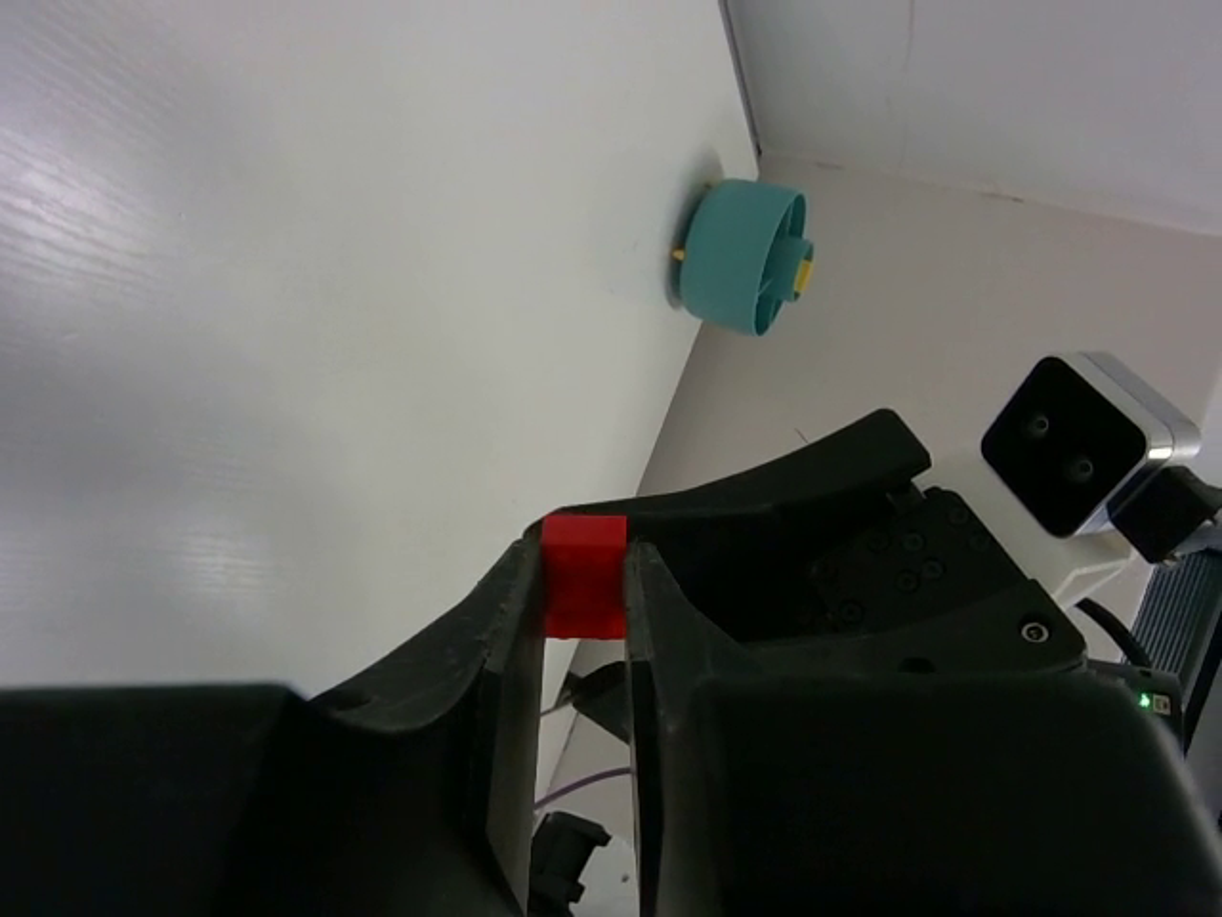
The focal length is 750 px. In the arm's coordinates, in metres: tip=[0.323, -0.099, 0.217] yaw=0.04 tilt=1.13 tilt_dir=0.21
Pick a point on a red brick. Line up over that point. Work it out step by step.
Red brick: at (585, 574)
Going straight down, the gripper lands: left of the picture
Offset right in the picture: about -0.007 m (as if seen from straight overhead; perspective puts the point's pixel right of the landing spot)
Offset up in the picture: about 0.002 m
Picture right, in the arm's axes = (cos(yaw), sin(yaw)) = (cos(0.04), sin(0.04)) = (0.999, 0.040)
Picture up, in the arm's axes = (-sin(yaw), cos(yaw)) = (-0.040, 0.999)
Move = offset right * picture right + offset up * picture up = -0.007 * (0.999, 0.040) + 0.002 * (-0.040, 0.999) = (-0.007, 0.002) m
Goal = tip + move = (0.323, -0.099) + (-0.007, 0.002) = (0.316, -0.097) m
Distance to move = sqrt((-0.007)^2 + 0.002^2) = 0.007 m
Lined up before moving (within 0.02 m)? 0.007 < 0.02, so yes
